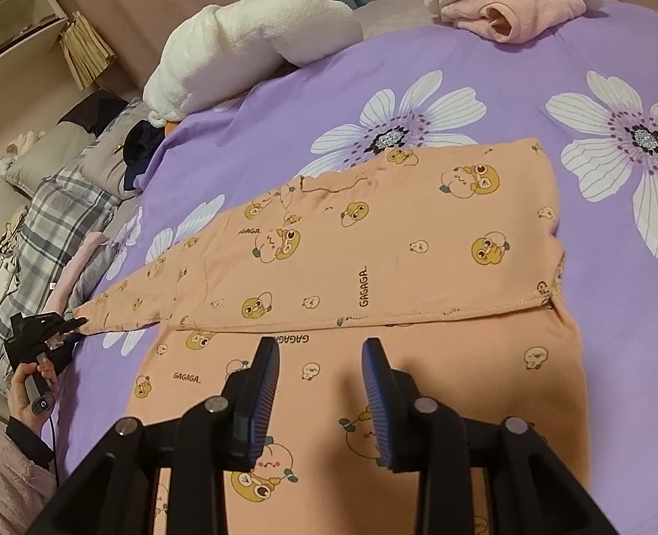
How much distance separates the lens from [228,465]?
6.4 centimetres

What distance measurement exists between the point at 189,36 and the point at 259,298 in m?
0.494

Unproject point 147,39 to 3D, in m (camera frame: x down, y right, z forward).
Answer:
(-1.133, -0.887, 1.000)

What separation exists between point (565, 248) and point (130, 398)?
38.3cm

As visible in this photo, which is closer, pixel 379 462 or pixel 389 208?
pixel 379 462

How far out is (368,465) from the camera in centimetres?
13.3

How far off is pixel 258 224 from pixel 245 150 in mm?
233

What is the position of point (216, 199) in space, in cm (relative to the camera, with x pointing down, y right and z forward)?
(-10.4, -17.0, 43.7)

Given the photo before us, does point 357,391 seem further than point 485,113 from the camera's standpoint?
No

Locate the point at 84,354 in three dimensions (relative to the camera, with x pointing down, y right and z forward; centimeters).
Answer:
(14.2, -39.8, 36.9)

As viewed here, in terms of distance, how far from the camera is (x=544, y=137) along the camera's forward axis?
0.696 ft

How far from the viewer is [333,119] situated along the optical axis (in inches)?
16.11

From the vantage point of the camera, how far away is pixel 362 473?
132mm

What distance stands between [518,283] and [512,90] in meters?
0.260

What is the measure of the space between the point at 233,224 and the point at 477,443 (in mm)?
330

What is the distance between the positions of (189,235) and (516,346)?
16.13 inches

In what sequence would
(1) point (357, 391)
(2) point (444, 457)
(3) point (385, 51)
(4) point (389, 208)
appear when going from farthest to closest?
(3) point (385, 51), (4) point (389, 208), (1) point (357, 391), (2) point (444, 457)

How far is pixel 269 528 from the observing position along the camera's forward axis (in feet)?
0.410

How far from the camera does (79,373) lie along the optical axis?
344 millimetres

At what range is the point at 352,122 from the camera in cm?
38.6

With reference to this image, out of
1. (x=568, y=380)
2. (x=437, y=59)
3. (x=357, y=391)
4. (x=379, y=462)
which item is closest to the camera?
(x=568, y=380)

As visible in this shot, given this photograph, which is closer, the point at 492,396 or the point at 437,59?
the point at 492,396

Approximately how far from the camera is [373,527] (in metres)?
0.110
